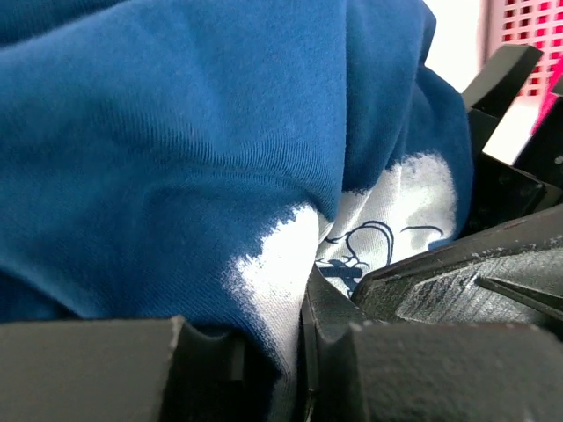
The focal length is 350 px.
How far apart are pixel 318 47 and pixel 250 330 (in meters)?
0.074

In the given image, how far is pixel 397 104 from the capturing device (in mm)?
121

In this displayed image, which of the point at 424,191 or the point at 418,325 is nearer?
the point at 418,325

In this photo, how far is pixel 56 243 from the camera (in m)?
0.084

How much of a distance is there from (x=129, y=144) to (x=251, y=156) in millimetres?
29

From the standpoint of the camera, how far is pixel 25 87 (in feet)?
0.269

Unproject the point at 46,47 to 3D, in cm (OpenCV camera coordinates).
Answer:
(-5.3, -3.8, 8.5)

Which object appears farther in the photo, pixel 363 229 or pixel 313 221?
pixel 363 229

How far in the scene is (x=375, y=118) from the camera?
0.387 feet

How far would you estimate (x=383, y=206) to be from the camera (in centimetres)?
14.0

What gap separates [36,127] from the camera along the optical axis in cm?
8.3

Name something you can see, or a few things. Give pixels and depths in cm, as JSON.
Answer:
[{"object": "printed cloth", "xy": [281, 290], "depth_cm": 8.1}]

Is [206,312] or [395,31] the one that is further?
[395,31]

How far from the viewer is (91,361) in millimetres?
36

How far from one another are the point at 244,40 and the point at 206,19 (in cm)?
1.2

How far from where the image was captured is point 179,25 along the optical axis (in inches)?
3.68

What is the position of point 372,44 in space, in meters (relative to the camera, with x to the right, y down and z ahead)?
(0.032, -0.053, 0.114)

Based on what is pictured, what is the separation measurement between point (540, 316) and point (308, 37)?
0.315 ft
